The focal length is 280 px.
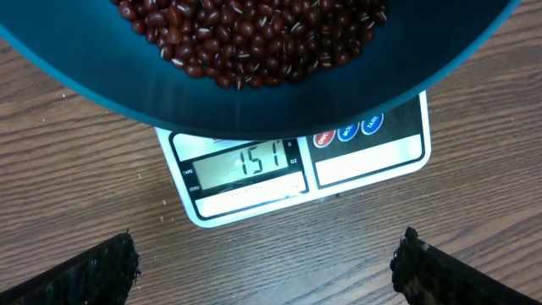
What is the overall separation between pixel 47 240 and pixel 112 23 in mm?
151

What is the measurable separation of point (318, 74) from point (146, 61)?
0.072m

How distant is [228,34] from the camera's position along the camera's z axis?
4.63 inches

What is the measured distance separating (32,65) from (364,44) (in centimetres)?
18.8

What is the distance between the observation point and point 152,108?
3.03 inches

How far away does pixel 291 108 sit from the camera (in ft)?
0.333

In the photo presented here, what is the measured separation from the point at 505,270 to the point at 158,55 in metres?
0.264

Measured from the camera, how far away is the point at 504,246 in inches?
7.67

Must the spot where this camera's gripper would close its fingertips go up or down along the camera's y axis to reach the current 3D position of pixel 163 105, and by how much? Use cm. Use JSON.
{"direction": "up", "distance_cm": 4.8}

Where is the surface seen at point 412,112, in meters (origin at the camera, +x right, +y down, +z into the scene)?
(0.082, -0.024, 0.159)

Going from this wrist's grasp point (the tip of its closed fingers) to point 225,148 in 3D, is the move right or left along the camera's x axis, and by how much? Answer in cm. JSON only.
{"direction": "left", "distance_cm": 2.5}

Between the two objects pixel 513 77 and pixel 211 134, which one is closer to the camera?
pixel 211 134

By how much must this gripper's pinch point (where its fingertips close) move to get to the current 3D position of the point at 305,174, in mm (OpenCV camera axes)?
(21, -21, 68)

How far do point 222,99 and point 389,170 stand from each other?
0.112m

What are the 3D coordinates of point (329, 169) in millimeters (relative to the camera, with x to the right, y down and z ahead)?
(34, 10, 164)

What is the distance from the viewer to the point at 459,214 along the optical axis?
0.190m

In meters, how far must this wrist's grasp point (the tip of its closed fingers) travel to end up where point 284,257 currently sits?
0.099

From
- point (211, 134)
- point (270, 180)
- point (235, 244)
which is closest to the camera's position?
point (211, 134)

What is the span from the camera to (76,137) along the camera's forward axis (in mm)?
168

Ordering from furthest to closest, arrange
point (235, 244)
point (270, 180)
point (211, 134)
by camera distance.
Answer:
1. point (235, 244)
2. point (270, 180)
3. point (211, 134)

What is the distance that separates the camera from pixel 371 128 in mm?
160

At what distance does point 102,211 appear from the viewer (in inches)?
6.90

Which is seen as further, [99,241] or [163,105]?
[99,241]

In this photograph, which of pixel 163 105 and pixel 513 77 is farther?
pixel 513 77

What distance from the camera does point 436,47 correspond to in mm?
82

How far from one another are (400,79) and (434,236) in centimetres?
15.4

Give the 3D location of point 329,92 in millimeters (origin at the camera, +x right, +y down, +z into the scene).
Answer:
(22, -24, 109)
